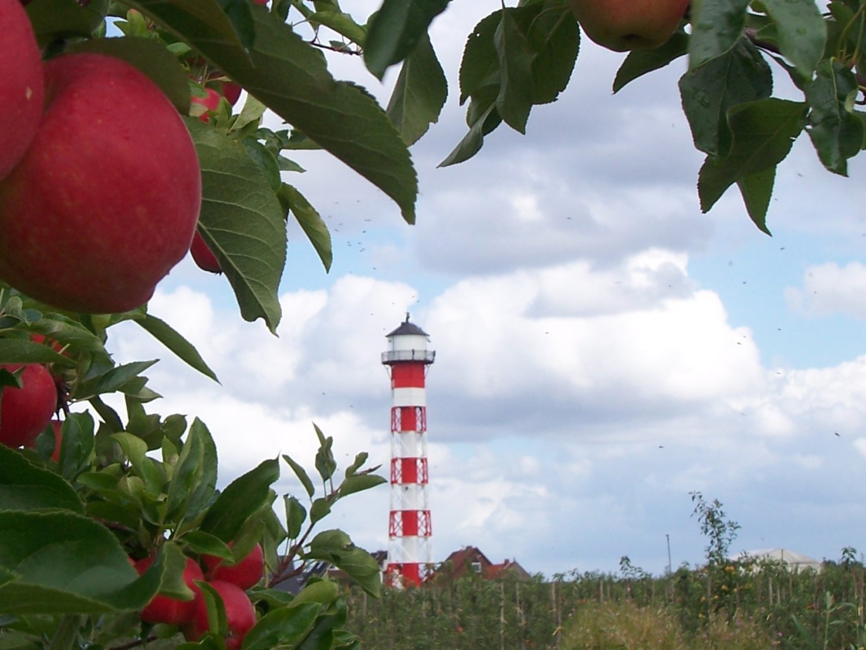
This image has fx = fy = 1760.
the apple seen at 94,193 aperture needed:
71mm.
